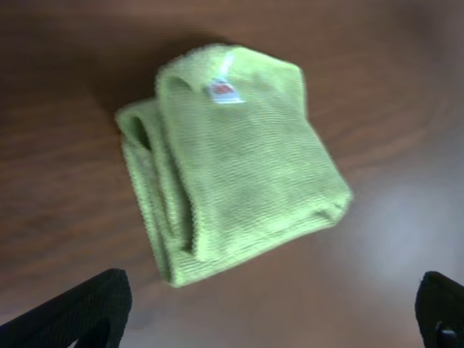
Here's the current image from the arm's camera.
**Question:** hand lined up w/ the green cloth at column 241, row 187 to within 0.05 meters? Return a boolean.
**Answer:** true

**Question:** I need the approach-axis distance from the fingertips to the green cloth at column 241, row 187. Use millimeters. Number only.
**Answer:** 89

